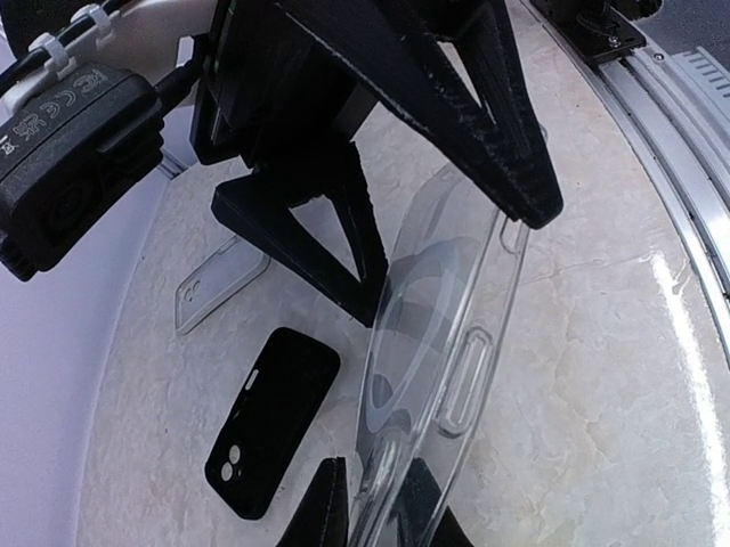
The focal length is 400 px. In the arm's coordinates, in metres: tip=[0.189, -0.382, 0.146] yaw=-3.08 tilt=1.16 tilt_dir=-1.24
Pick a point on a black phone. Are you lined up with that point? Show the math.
Black phone: at (292, 375)
Where the gripper would land if it went straight down: (502, 490)
Offset right in the picture ≈ -0.147 m
Offset up in the picture ≈ 0.101 m
Picture right, in the arm's axes = (cos(yaw), sin(yaw)) = (cos(-3.08), sin(-3.08)) = (-0.998, -0.062)
Picture up, in the arm's axes = (-sin(yaw), cos(yaw)) = (0.062, -0.998)
Move = offset right × picture right + offset up × picture up = -0.147 × (-0.998, -0.062) + 0.101 × (0.062, -0.998) = (0.153, -0.092) m
Target = tip + move = (0.189, -0.382) + (0.153, -0.092) = (0.342, -0.474) m
Length of the move = √(0.153² + (-0.092)²) = 0.179 m
Lined up (within 0.02 m)? 0.179 ≥ 0.02, so no
